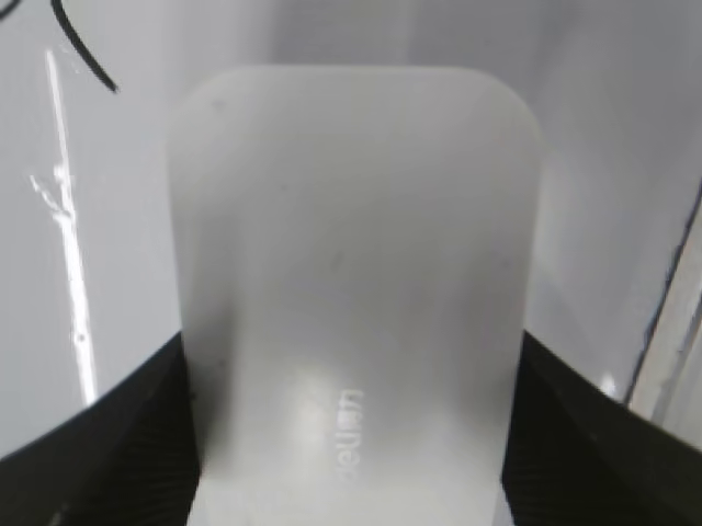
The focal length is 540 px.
Query: What's the camera's distance to the eraser seen at (349, 330)? Use a full sentence.
Result: Measured from the camera, the eraser seen at (349, 330) is 9.7 centimeters away.
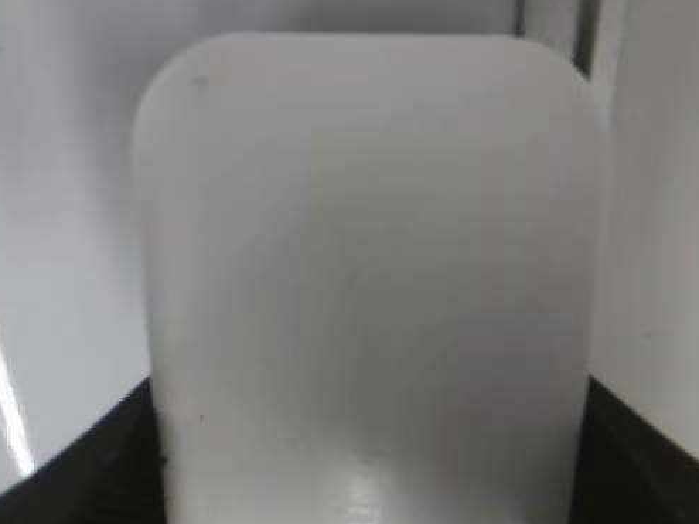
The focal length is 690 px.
Query: What's the camera's distance to pixel (262, 520)? Use a full sentence.
Result: Measured from the camera, pixel (262, 520) is 10.1 centimeters away.
